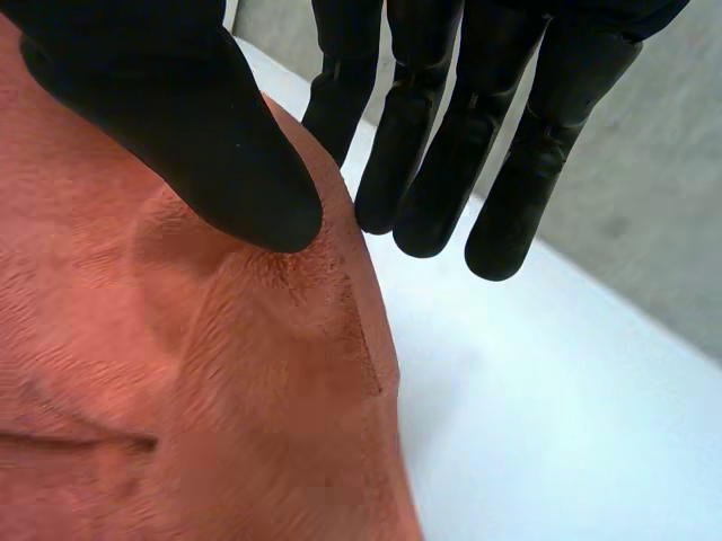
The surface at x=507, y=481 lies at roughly 0.297 m from the camera.
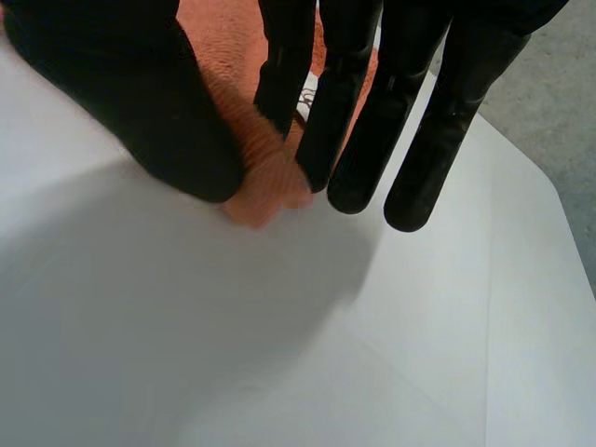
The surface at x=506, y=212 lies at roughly 0.315 m from the camera.
